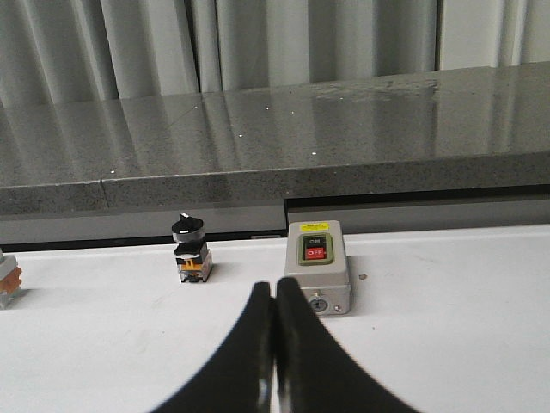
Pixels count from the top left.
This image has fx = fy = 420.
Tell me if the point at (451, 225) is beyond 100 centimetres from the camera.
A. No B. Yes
A
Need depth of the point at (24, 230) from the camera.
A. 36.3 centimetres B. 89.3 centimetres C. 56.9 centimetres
C
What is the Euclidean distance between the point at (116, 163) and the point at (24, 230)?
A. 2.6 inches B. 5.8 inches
B
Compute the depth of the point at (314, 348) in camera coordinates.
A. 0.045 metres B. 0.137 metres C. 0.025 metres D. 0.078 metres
D
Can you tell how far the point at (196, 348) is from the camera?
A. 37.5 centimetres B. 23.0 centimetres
A
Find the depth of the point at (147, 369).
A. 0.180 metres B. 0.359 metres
B
